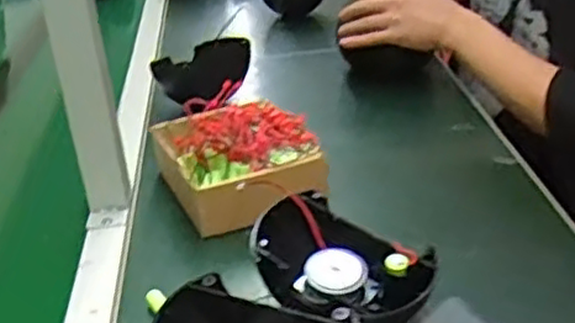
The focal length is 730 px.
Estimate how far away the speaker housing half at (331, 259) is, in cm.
54.3
